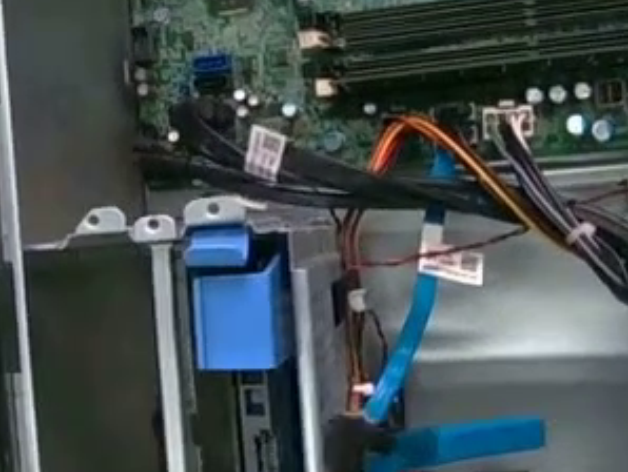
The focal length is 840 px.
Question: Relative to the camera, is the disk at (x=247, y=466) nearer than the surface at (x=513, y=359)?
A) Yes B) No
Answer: A)

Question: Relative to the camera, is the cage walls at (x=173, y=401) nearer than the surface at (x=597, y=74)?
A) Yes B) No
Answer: A)

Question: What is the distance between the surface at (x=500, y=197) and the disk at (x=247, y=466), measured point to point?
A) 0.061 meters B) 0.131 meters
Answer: B)

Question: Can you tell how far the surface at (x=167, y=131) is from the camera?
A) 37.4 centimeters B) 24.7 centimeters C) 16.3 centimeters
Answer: A)

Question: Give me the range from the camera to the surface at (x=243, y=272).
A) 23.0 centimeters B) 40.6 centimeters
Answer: A)

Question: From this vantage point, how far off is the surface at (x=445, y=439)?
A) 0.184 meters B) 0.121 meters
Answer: A)

